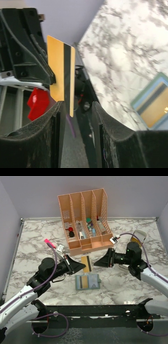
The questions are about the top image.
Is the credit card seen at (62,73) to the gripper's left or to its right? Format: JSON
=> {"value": "left"}
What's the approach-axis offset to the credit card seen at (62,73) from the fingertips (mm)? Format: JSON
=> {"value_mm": 35}
